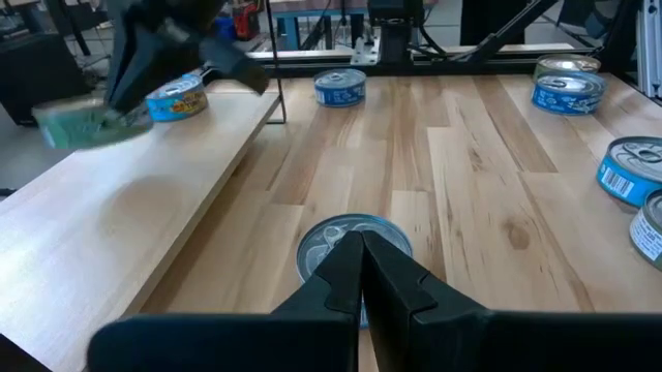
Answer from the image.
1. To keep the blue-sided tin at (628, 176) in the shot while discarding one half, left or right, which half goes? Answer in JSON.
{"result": "left"}
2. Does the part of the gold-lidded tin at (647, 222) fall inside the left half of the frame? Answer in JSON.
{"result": "no"}
